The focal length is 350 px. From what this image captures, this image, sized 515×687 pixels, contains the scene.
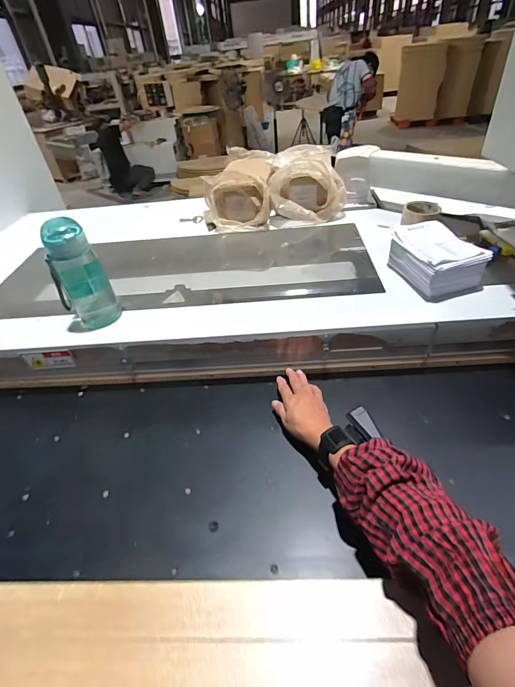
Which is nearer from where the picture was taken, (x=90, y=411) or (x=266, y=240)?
(x=90, y=411)

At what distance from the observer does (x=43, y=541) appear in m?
0.51

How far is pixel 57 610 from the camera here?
397mm

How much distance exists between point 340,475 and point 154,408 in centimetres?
37.2

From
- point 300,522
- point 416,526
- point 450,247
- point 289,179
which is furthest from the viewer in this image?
point 289,179

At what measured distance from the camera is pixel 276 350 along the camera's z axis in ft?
2.23

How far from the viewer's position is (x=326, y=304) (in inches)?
31.03

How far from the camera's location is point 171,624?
1.249ft

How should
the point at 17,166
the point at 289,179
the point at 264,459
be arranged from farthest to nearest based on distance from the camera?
the point at 17,166
the point at 289,179
the point at 264,459

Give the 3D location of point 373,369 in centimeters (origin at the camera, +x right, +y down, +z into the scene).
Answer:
(22.1, 4.9, 66.4)

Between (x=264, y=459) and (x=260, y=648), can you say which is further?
(x=264, y=459)

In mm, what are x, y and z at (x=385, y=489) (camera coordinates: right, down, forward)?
(146, 164, 398)

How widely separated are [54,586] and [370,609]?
1.164 ft

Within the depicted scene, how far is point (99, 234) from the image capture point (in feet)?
2.98

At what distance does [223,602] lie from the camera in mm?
391

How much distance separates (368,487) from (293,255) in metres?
0.77

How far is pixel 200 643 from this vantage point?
1.212 ft

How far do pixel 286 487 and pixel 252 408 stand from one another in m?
0.16

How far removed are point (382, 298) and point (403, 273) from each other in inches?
2.50

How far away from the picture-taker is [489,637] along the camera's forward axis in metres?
0.26

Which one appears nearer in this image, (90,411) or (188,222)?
(90,411)

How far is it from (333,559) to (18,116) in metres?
1.52

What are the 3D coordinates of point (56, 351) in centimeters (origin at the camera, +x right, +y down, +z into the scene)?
(-37.6, 1.4, 66.0)
